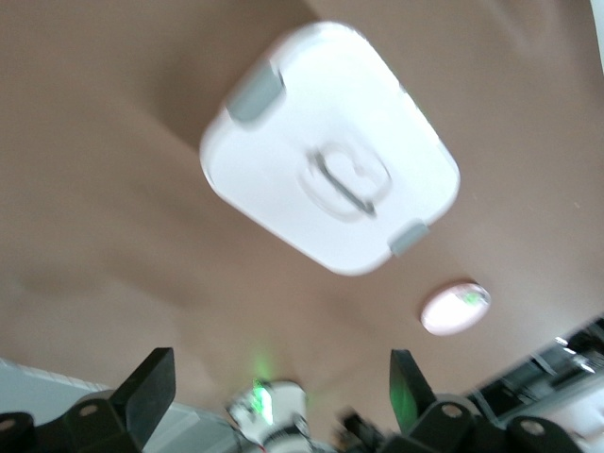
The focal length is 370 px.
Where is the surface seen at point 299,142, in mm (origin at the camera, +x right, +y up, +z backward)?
(-6, 101, -424)

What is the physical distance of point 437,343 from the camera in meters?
1.083

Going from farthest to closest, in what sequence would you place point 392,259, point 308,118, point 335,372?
1. point 335,372
2. point 392,259
3. point 308,118

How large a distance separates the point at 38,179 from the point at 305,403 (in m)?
0.908

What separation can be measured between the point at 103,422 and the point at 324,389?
1.095 metres

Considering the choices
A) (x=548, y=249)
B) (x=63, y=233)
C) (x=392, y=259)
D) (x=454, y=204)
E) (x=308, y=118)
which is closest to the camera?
(x=308, y=118)

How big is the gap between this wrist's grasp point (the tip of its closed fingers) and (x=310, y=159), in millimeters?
313

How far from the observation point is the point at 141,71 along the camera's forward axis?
0.480 m

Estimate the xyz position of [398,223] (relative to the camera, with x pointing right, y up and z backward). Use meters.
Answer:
(0.137, 0.011, -0.533)

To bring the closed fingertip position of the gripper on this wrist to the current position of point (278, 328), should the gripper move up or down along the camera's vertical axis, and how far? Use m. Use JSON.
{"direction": "down", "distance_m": 0.172}

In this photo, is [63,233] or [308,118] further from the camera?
[63,233]

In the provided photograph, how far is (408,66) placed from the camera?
0.555m

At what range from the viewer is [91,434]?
0.093m

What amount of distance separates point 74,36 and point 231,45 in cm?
18.9

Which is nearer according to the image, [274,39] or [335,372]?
[274,39]

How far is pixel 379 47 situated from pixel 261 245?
39.4cm

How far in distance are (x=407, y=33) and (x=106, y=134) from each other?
456mm

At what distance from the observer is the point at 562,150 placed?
73.0cm

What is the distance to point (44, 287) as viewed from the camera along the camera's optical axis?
652 mm

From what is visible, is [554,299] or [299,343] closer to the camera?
[299,343]

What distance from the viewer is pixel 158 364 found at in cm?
13.4

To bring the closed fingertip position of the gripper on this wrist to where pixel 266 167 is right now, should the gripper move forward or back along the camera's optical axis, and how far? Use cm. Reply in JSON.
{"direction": "forward", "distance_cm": 26.9}

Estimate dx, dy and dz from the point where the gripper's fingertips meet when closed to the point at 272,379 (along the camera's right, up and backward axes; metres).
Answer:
(-0.080, -0.349, -0.840)

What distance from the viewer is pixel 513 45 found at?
0.573m

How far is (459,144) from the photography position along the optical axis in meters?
0.664

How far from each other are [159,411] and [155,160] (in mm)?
489

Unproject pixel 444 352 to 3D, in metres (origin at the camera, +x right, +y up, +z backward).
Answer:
(0.429, -0.377, -1.124)
